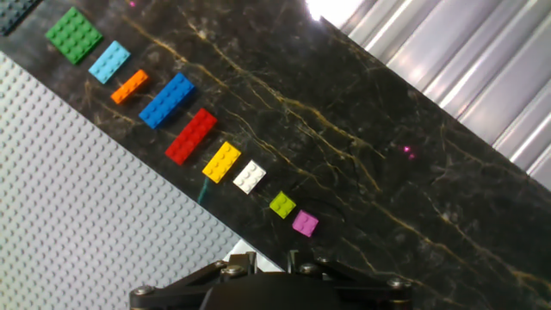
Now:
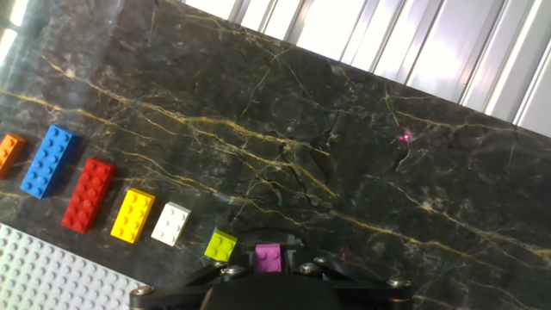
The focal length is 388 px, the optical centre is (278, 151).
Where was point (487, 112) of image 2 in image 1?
[511, 159]
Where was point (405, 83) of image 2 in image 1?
[459, 120]
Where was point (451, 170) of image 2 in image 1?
[471, 195]
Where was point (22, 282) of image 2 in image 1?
[116, 190]
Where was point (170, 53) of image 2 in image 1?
[286, 43]
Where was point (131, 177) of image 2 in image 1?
[227, 132]
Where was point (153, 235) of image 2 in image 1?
[235, 182]
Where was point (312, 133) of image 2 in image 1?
[377, 138]
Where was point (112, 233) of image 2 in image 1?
[203, 171]
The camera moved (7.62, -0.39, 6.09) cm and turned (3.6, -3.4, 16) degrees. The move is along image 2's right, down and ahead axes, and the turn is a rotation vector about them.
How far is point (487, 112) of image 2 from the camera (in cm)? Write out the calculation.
Same point in image 1: (511, 159)
Lens distortion: small
Without the rotation = (511, 159) rotated by (-3.6, 3.4, -16) degrees = (539, 114)
Parallax in x = 539 - 487 = 52 px
Pixels from centre = 539 - 278 = 261 px
Depth = (focal length × move right - pixels from centre × move ahead) / parallax = (388 × 7.62 - 261 × 6.09) / 52 = (2956.56 - 1589.49) / 52 = 1367.07 / 52 = 26.3 cm
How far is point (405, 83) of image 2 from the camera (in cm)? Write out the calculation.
Same point in image 1: (459, 120)
Lens distortion: small
Without the rotation = (459, 120) rotated by (-3.6, 3.4, -16) degrees = (473, 91)
Parallax in x = 473 - 405 = 68 px
Pixels from centre = 473 - 278 = 195 px
Depth = (focal length × move right - pixels from centre × move ahead) / parallax = (388 × 7.62 - 195 × 6.09) / 68 = (2956.56 - 1187.55) / 68 = 1769.01 / 68 = 26.0 cm
